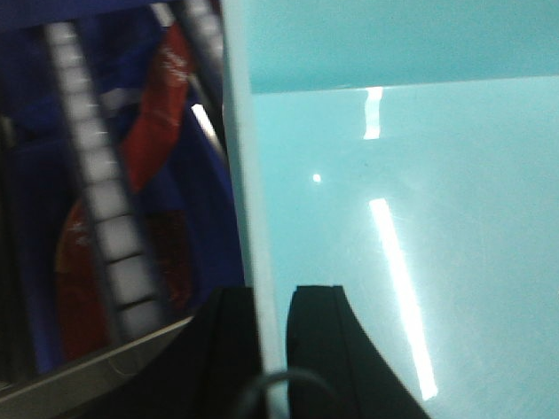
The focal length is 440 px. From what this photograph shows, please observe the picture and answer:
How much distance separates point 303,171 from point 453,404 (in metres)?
0.118

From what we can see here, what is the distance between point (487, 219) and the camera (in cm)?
21.9

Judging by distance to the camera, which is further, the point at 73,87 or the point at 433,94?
the point at 73,87

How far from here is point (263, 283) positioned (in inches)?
3.85

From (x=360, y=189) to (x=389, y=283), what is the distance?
4.6 cm

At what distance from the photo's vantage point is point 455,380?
193 millimetres

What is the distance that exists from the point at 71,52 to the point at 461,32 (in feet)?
1.371

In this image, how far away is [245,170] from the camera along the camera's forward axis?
115 mm

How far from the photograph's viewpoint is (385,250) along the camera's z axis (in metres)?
0.205

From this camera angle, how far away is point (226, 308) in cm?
9.8

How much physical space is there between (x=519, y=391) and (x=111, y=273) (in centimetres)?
26.8

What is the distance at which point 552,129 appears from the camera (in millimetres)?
241

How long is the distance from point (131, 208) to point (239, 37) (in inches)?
10.32

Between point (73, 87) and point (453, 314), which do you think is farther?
point (73, 87)

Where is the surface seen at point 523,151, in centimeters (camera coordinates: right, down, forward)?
(12.8, -3.1, 23.4)

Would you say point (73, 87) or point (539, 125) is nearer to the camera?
point (539, 125)

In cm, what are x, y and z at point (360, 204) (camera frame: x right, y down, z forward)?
(3.9, -0.3, 20.9)

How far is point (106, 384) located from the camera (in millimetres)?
288

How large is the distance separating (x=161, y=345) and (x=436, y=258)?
0.594 ft

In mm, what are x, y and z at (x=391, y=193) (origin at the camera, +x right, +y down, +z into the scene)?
(54, -8, 214)

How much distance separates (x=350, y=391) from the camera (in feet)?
0.242
